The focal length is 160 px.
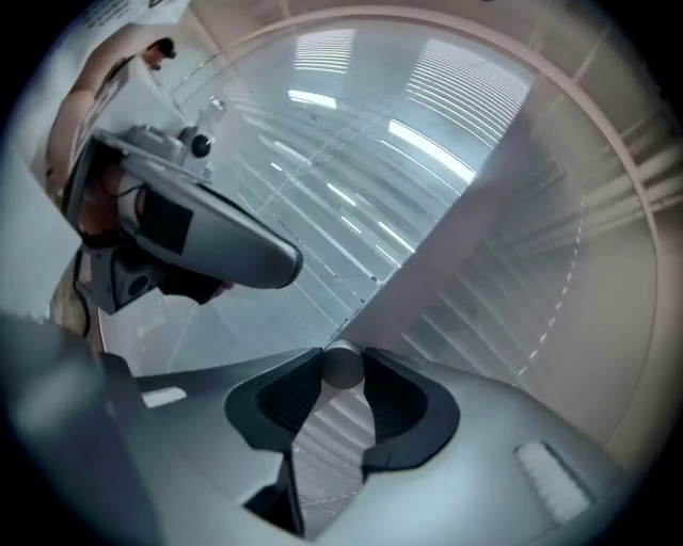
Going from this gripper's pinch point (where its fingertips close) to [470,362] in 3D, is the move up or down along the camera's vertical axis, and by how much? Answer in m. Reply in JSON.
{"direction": "down", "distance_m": 0.029}

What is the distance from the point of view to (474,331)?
11.3 centimetres

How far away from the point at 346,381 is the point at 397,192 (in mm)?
182

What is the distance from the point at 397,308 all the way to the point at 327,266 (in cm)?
8.3

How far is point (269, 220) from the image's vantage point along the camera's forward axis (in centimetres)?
19.1

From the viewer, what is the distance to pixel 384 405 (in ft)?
0.24

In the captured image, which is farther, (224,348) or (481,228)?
(224,348)

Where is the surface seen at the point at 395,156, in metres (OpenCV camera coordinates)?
(0.065, -0.141, 0.169)

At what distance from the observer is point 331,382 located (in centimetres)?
9.9

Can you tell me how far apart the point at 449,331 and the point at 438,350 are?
0.062 feet

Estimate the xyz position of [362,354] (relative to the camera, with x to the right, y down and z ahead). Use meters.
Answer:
(0.013, 0.056, 0.099)

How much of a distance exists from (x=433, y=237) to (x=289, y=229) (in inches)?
5.91

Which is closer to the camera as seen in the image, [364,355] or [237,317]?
[364,355]

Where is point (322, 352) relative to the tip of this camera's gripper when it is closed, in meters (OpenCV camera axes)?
(-0.006, 0.001, -0.008)

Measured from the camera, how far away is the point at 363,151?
0.18m

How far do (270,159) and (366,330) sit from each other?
271 millimetres

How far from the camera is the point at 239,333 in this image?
0.17 m

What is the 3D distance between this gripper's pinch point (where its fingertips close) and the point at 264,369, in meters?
0.06

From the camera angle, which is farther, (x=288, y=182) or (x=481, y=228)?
(x=288, y=182)

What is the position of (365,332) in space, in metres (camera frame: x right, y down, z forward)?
(0.016, 0.043, 0.107)

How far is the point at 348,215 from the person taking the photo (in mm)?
167

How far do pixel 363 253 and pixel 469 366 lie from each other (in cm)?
14.6

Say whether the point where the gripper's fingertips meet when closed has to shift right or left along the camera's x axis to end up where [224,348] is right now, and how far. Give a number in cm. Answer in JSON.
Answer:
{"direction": "left", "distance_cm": 14.9}

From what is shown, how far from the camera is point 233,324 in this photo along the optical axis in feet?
0.57

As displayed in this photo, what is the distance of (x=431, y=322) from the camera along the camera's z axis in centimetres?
11.9
